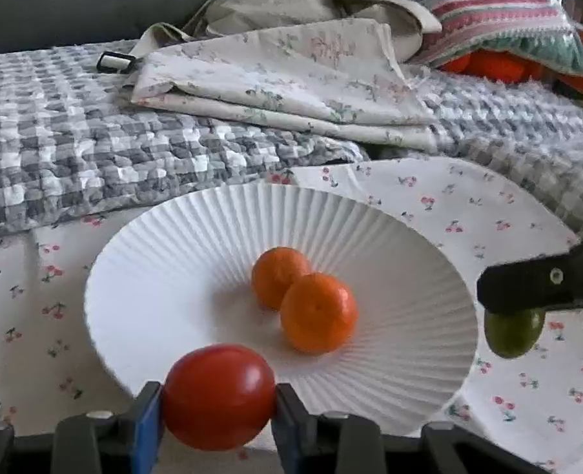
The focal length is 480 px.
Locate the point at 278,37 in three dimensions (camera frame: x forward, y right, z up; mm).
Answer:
(558, -10, 245)

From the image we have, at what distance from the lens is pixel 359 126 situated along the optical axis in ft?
1.498

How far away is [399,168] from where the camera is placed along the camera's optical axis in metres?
0.424

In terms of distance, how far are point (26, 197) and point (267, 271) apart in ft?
0.647

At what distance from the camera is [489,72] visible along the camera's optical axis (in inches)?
26.71

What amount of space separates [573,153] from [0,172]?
52.3 centimetres

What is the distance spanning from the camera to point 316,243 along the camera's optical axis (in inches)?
12.46

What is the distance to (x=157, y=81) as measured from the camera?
1.403 ft

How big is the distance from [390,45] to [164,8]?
1.314 feet

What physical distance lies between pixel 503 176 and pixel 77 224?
0.378 m

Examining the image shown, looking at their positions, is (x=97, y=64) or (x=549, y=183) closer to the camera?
(x=549, y=183)

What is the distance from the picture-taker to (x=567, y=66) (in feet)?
2.152

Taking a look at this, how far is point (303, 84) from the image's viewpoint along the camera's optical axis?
1.688 feet

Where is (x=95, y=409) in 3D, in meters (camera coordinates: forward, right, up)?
(0.211, -0.095, -0.084)

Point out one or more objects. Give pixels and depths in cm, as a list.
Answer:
- green fruit [514, 332]: 15.8 cm
- striped pillow [470, 1]: 57.9 cm
- red tomato [217, 396]: 12.6 cm
- white ribbed plate [173, 247]: 28.6 cm

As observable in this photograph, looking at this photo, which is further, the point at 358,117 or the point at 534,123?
the point at 534,123

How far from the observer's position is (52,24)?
26.35 inches

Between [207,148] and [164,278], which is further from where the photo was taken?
[207,148]
